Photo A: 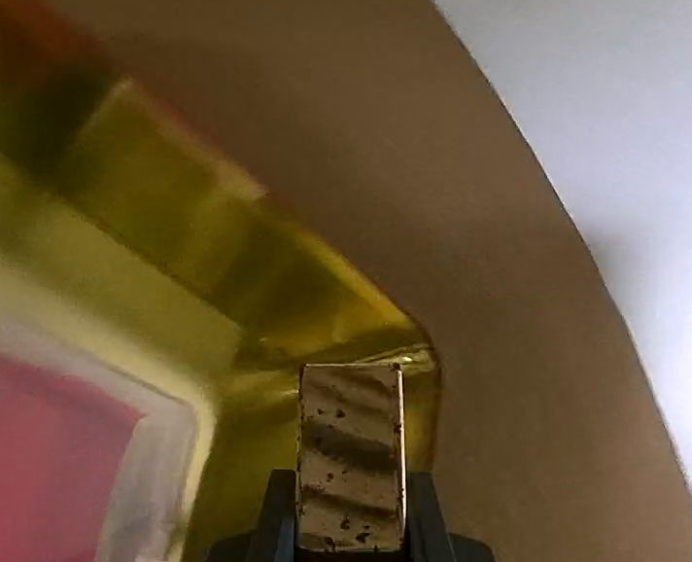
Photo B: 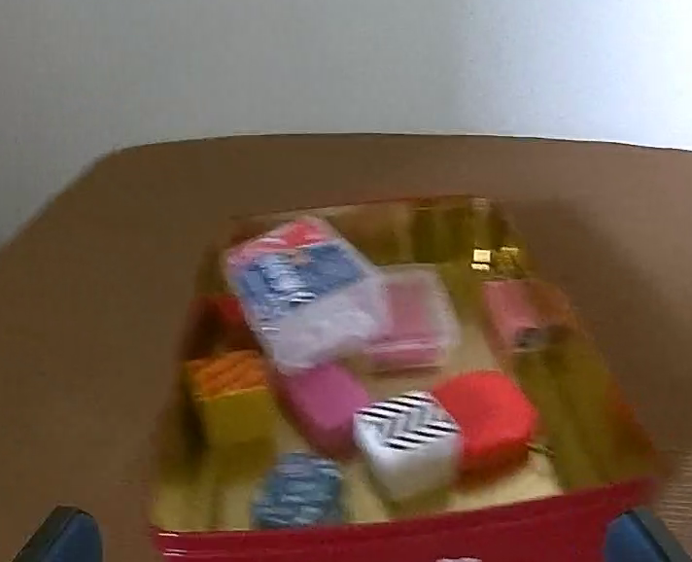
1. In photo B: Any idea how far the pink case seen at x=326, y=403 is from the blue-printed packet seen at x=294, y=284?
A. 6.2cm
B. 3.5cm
A
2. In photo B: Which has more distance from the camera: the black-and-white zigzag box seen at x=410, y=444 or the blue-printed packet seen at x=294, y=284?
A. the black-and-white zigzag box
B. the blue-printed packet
B
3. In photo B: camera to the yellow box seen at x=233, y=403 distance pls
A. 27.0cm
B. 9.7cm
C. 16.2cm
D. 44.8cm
A
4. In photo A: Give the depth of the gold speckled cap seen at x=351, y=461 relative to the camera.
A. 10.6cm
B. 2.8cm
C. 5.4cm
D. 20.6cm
A
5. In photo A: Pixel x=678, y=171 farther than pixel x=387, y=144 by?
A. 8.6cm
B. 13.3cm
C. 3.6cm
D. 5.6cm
A
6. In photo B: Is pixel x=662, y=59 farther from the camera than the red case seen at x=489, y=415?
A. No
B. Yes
B
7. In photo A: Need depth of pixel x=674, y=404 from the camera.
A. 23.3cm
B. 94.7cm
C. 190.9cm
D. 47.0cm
D
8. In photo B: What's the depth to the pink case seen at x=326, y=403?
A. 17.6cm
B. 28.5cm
B
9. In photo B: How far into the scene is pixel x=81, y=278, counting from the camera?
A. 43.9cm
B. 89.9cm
A
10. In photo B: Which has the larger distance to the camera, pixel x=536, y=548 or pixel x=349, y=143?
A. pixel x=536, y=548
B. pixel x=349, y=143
B
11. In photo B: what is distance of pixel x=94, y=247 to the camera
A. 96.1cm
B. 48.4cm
B
